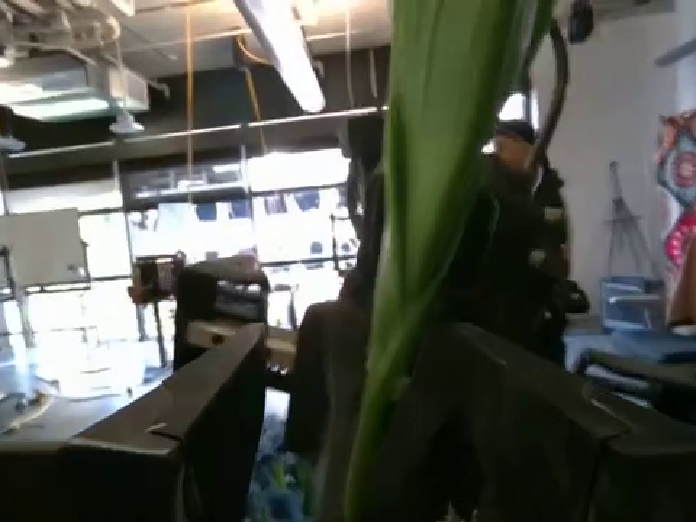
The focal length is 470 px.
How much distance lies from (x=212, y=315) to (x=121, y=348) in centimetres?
514.9

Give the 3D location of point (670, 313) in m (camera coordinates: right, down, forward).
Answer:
(1.761, 0.292, 2.677)

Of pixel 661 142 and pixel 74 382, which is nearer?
pixel 661 142

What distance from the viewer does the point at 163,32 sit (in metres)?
3.912

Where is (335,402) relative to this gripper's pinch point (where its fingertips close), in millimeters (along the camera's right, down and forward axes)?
(-6, 22, 30)

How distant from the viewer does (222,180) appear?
468.6cm

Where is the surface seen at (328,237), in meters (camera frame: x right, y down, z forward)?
(-0.202, -0.232, 4.613)

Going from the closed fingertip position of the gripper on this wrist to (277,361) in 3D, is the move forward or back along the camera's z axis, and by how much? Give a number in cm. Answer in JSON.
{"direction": "forward", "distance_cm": 7.6}

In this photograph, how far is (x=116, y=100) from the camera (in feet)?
13.581

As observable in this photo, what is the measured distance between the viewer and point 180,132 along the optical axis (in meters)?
4.663

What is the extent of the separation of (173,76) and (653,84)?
4.539 metres

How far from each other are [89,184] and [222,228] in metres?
1.495

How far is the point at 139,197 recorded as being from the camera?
4.682 meters

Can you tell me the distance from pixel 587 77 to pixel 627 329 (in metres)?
2.799

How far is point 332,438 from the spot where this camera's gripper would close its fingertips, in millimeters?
35

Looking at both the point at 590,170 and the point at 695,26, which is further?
the point at 590,170

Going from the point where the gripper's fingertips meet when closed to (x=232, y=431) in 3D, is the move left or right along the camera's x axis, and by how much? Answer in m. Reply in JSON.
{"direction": "left", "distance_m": 0.021}

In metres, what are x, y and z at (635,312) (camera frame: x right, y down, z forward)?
(1.912, 0.345, 3.248)

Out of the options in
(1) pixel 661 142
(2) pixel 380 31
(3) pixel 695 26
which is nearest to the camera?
(1) pixel 661 142

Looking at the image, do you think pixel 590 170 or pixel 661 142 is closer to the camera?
pixel 661 142

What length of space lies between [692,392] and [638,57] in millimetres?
5315

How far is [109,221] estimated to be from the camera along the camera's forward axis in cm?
467.0

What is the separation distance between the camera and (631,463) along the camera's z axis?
0.054 metres

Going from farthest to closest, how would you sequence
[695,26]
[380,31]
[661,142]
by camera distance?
[380,31] > [695,26] > [661,142]

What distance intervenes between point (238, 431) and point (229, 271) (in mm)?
126

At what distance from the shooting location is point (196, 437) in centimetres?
5.9

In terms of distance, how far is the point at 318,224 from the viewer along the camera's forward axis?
15.127ft
